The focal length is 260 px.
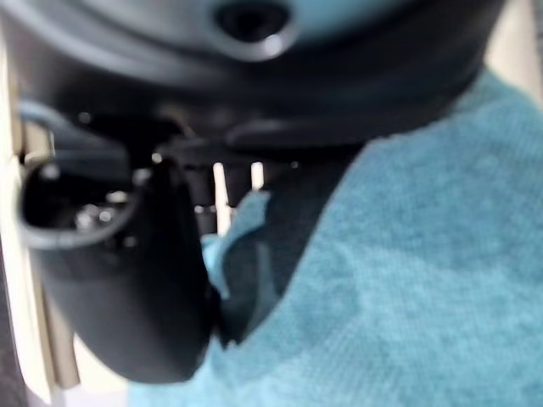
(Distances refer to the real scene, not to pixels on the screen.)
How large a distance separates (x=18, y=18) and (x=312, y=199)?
0.231ft

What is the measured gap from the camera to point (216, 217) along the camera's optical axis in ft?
0.49

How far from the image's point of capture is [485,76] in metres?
0.06

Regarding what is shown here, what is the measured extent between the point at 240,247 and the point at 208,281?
0.060ft

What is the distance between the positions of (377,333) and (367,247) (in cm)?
2.3

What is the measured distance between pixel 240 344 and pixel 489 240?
0.250 ft

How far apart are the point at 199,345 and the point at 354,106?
0.09 meters

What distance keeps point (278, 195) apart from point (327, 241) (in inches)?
0.87

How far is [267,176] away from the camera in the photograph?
9.2cm

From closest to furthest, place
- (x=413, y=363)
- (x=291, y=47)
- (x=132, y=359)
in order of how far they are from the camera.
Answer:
(x=291, y=47) < (x=413, y=363) < (x=132, y=359)

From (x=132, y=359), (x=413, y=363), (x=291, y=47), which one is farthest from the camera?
(x=132, y=359)

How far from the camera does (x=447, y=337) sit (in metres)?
0.06

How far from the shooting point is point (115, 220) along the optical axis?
62 millimetres

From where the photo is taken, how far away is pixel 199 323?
9.0cm

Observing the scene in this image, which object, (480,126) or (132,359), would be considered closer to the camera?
(480,126)

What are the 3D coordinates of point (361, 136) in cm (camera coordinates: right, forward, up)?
(2.1, 6.1, 1.8)

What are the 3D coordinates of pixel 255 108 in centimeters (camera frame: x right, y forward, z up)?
(-0.3, 5.2, 2.1)

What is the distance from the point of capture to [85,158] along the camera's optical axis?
6.1 cm

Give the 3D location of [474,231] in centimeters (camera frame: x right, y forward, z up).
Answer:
(4.8, 6.1, -0.5)

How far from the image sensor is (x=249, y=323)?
0.08m

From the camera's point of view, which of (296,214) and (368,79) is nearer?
(368,79)

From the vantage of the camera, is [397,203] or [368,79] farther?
[397,203]

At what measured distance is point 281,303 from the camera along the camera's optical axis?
7.8 centimetres
